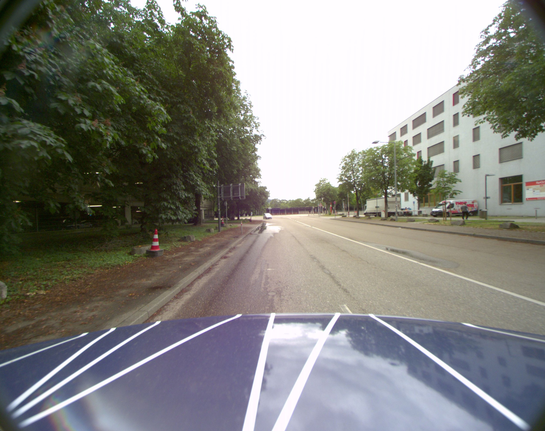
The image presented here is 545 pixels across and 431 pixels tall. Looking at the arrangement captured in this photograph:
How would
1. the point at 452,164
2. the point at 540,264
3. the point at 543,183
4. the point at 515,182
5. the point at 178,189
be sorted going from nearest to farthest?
the point at 540,264 < the point at 178,189 < the point at 543,183 < the point at 515,182 < the point at 452,164

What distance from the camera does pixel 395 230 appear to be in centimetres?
1430

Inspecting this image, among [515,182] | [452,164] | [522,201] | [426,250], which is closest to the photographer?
[426,250]

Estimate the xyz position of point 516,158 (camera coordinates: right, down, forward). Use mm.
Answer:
(29359, -7135, 23159)

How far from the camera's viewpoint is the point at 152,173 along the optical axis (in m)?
9.25

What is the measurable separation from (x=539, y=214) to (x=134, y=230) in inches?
1610

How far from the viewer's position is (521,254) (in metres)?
6.34

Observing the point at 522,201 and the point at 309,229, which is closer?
the point at 309,229

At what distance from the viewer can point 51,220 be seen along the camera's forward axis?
13.1 ft

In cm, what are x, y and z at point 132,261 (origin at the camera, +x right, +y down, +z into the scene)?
(-464, 144, 628)

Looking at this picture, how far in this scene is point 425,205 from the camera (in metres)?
37.0

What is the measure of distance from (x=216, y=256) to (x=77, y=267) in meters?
3.92

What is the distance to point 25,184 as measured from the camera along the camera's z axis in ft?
12.0

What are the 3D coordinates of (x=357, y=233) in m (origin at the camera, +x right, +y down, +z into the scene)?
(6.07, 1.10, 13.77)

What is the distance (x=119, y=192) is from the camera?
7.86 metres

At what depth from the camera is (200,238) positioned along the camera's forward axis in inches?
463

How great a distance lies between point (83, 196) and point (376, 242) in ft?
55.9

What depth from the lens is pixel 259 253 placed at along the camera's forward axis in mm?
8370

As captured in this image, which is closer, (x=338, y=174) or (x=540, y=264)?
(x=540, y=264)

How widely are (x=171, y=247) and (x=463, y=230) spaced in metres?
16.5

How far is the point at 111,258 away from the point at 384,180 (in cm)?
2554

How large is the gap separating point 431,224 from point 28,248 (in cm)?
2407
